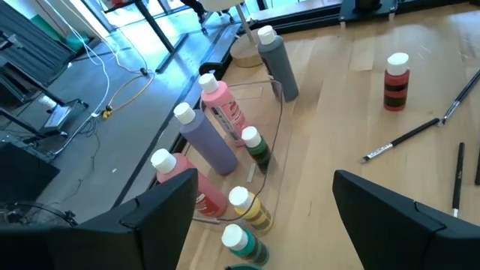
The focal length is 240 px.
From the camera's view, a person staring at the pink paint bottle at (217, 97) hears 'look at the thin dark-handled paintbrush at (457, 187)'. Which way do they turn, left or right? Return JSON.
=> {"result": "right"}
Which half of the picture would contain the thin dark-handled paintbrush, right or left, after a flip that keeps the top and bottom edges where they are? Return JSON.
=> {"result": "left"}
